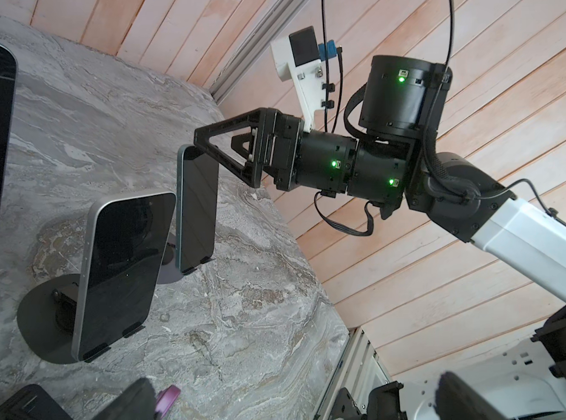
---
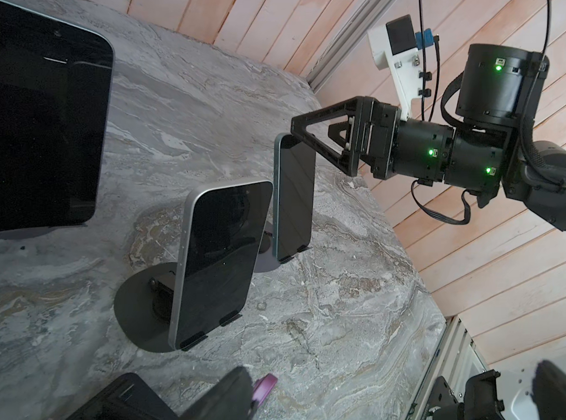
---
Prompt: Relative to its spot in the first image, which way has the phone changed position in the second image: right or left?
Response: right

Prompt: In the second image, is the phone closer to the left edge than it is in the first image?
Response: no

